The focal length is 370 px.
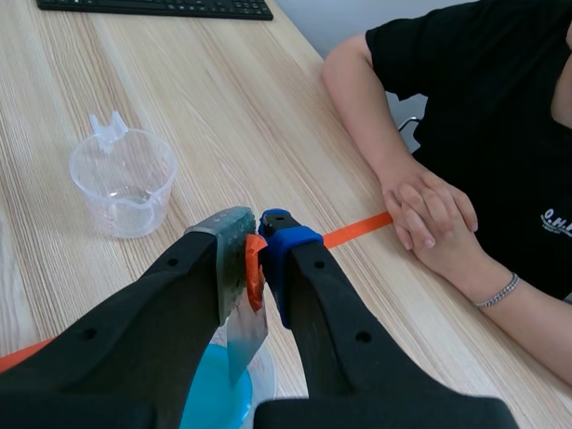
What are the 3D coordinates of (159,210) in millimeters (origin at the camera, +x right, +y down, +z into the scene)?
(-128, -4, 371)

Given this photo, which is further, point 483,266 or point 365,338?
point 483,266

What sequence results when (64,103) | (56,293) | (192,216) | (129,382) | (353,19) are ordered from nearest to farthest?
(129,382)
(56,293)
(192,216)
(64,103)
(353,19)

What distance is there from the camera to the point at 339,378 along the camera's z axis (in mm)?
61

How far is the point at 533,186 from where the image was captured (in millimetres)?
507

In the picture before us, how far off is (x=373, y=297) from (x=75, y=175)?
0.347 m

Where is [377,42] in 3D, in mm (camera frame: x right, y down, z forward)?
(151, -285, 596)

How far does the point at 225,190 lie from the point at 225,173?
28mm

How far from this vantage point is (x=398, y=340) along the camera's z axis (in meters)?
0.423

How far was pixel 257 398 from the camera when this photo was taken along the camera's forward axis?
0.307 meters

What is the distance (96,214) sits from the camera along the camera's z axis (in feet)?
1.157

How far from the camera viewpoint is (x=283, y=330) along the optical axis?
38.8cm

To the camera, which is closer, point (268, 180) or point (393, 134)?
point (268, 180)

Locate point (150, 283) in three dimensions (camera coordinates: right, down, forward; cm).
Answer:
(-2.9, 1.5, 7.9)

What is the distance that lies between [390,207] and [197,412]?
0.340 metres

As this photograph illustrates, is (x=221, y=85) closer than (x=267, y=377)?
No

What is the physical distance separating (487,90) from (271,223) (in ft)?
1.718

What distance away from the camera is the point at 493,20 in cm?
49.8

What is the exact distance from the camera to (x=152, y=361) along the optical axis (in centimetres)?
7.5

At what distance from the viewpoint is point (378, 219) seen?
52.4 centimetres

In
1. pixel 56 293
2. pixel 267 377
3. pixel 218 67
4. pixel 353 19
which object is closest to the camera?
pixel 267 377

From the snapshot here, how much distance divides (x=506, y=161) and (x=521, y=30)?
176 millimetres

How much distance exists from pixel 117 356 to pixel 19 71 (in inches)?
22.32
